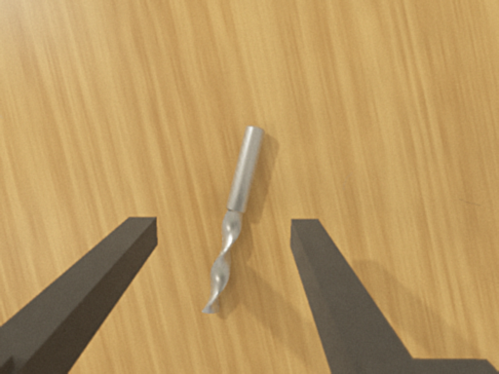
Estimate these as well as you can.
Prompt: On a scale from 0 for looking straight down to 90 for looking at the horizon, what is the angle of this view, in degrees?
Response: 3°

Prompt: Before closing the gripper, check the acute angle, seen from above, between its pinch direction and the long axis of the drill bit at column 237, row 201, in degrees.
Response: 77°

